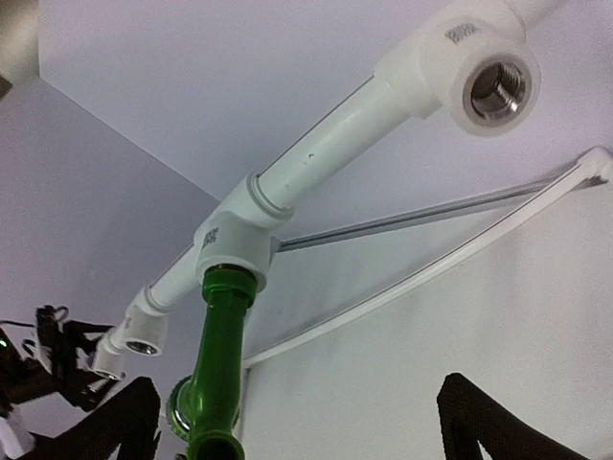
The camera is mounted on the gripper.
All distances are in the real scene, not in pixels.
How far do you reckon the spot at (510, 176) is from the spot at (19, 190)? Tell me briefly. It's about 108.3 cm.
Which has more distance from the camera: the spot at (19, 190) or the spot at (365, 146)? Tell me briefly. Looks like the spot at (19, 190).
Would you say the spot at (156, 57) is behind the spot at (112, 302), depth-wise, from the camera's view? No
